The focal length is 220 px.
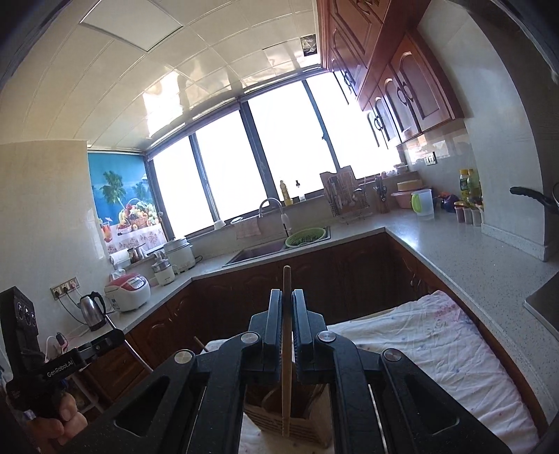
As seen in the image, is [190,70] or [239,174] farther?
[239,174]

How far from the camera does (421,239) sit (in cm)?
80.5

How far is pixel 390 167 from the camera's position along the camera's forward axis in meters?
1.68

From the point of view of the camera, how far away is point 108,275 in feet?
4.18

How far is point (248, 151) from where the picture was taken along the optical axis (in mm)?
1978

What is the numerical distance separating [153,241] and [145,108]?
137.8 cm

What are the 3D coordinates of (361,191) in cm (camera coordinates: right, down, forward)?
(57.3, -36.0, 149.1)

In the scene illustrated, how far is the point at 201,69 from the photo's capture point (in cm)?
114.3

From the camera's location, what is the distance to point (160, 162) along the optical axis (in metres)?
2.16

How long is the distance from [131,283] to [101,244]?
61.1 centimetres

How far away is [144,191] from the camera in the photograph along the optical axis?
2.02m

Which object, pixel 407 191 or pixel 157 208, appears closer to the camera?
pixel 407 191

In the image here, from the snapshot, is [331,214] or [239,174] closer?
[331,214]

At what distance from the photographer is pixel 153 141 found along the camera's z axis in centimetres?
204.2

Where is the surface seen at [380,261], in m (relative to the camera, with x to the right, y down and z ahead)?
(0.596, 0.135, 1.239)

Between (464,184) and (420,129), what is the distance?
383 millimetres

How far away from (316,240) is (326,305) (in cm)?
44.7
